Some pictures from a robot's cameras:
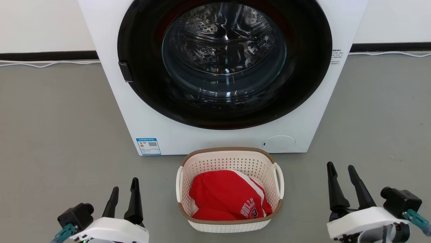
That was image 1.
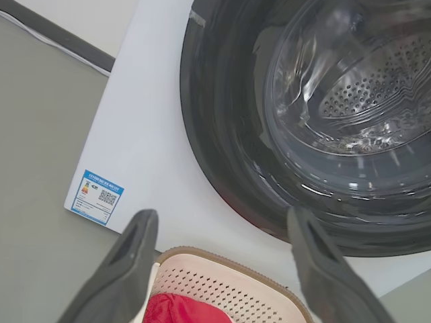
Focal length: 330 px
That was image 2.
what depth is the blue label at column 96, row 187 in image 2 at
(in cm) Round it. 56 centimetres
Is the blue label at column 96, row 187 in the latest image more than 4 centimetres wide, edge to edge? yes
